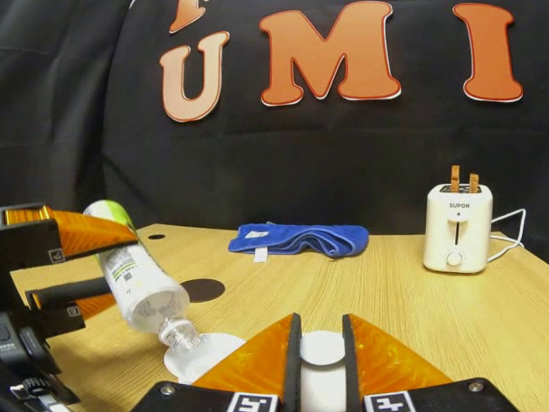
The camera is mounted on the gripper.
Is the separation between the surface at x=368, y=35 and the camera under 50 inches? yes
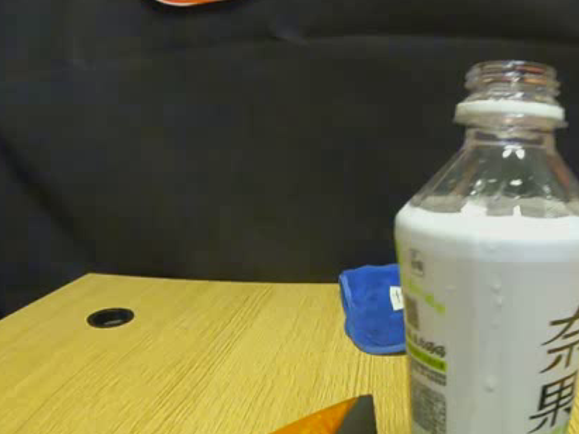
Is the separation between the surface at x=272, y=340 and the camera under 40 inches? yes
